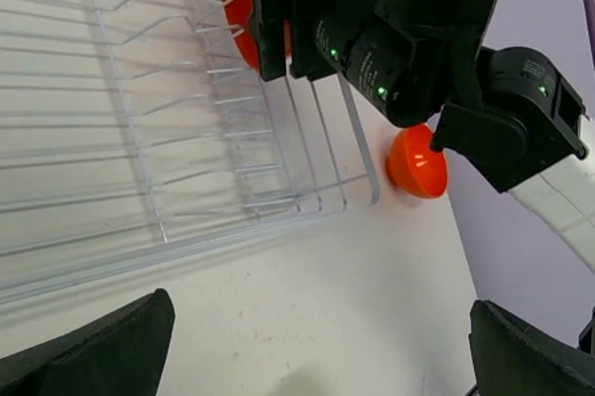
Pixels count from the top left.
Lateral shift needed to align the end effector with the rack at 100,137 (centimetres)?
19.4 left
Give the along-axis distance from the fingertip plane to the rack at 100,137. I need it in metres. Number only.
0.255
